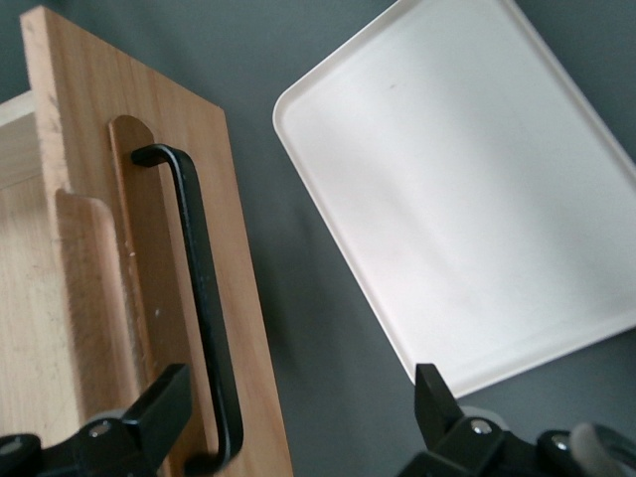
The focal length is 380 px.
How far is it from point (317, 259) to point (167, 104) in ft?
0.83

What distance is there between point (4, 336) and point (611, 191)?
1.820 feet

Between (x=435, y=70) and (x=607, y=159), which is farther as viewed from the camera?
(x=435, y=70)

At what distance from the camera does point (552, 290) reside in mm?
362

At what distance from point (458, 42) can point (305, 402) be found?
43.5 centimetres

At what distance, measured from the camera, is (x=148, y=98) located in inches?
8.85

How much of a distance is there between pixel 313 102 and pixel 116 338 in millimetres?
354

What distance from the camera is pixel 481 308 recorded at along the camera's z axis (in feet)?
1.26

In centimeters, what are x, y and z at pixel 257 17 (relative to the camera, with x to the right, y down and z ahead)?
(-8.1, -27.7, 47.4)

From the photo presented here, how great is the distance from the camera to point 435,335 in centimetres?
40.1

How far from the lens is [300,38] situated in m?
0.45

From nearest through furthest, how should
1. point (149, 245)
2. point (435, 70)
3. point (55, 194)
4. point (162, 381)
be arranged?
point (162, 381), point (55, 194), point (149, 245), point (435, 70)

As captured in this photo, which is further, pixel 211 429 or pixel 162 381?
pixel 211 429

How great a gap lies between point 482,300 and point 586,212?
0.12m

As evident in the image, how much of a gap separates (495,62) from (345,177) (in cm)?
19.0

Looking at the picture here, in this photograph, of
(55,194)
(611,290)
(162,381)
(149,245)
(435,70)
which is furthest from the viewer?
(435,70)

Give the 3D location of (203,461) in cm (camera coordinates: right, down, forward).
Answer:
(-5.7, 10.7, 18.2)

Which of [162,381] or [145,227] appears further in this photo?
[145,227]

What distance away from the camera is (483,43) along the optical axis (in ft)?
1.25

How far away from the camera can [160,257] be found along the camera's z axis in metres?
0.20

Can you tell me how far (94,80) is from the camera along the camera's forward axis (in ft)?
0.62

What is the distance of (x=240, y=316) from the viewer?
0.853 ft

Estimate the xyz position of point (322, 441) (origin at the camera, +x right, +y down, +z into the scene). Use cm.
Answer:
(0.0, 24.0, 45.1)
